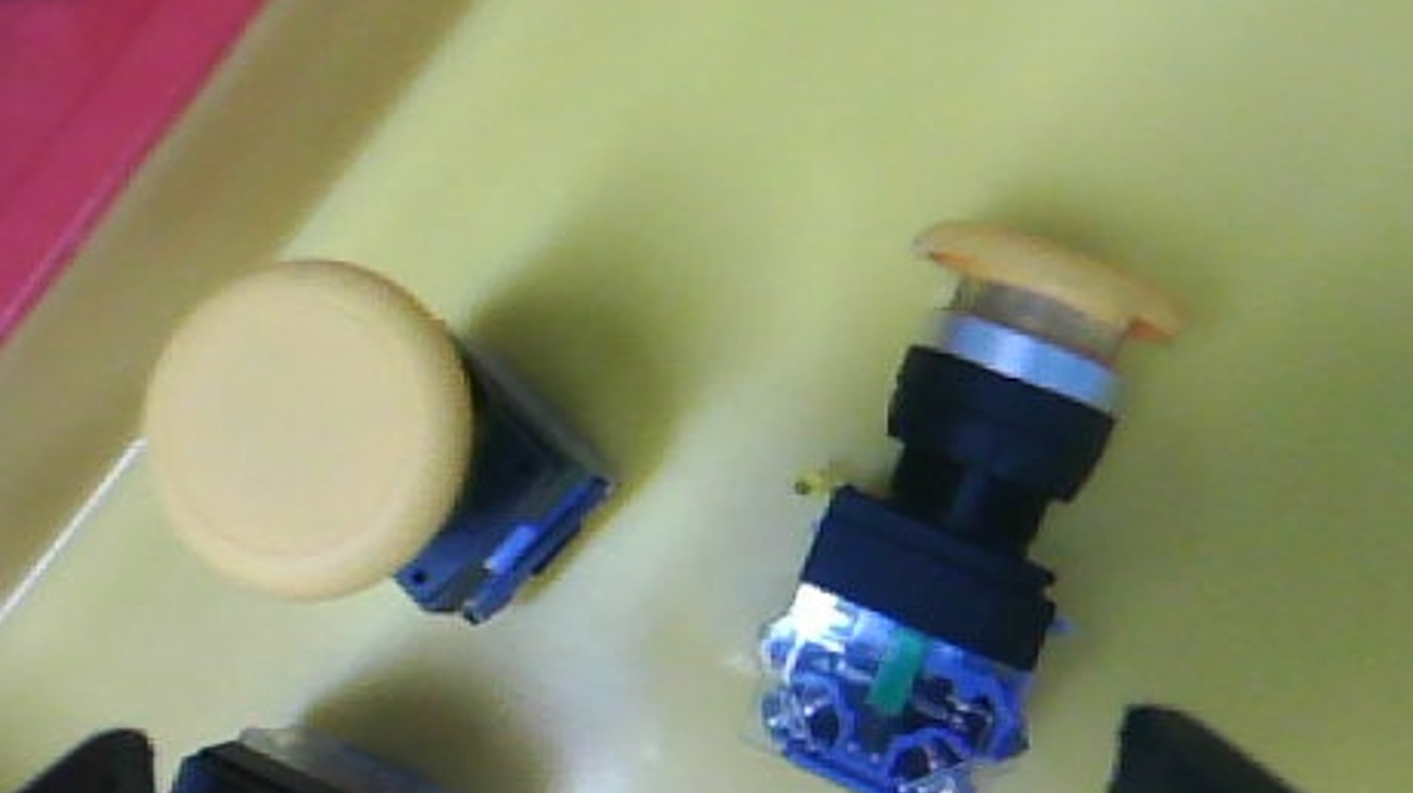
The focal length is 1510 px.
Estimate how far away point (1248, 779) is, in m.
0.10
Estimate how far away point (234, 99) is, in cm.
22.9
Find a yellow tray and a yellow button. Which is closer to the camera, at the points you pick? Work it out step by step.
Yellow tray: at (683, 13), depth ≈ 24.3 cm
Yellow button: at (308, 398), depth ≈ 16.6 cm
Compare the depths: 16.6 < 24.3
Closer: yellow button
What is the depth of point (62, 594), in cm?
25.5
